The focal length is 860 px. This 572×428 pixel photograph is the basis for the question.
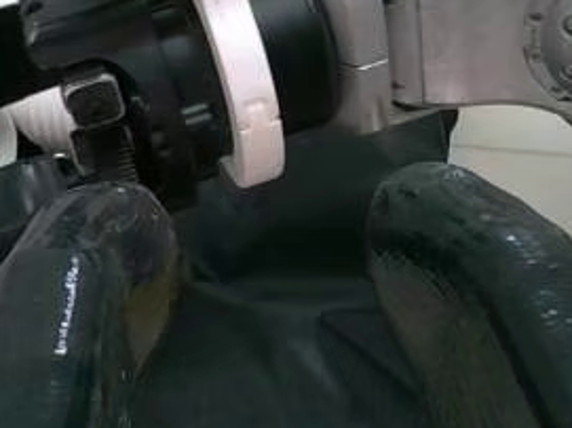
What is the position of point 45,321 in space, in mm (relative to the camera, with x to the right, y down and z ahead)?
(-19, 9, 67)

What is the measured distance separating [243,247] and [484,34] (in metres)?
0.13

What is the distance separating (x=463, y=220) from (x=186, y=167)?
0.12 metres

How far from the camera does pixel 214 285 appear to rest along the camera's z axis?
0.960 feet

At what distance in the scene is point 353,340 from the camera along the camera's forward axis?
0.917ft

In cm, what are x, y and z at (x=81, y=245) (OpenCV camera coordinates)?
(-1.9, 0.3, 7.8)

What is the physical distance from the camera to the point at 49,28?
0.17 metres

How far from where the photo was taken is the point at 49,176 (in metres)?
0.17

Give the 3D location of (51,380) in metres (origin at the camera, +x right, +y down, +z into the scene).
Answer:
(-0.017, 0.012, 0.063)

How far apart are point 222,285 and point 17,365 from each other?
9.04 inches

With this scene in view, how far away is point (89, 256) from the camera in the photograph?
7.7cm

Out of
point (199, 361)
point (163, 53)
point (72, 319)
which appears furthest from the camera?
point (199, 361)

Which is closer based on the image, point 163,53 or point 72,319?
point 72,319

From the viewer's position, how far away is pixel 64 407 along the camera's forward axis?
6.2 cm

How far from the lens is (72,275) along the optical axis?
73 millimetres

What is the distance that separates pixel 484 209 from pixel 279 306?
0.20 metres

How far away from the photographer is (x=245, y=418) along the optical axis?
25.8cm

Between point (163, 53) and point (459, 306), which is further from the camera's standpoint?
point (163, 53)

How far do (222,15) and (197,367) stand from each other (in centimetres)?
12.9

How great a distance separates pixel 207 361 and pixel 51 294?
20.5 centimetres

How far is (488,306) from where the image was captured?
7.3 cm

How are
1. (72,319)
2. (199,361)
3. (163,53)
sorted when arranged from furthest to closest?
(199,361) → (163,53) → (72,319)
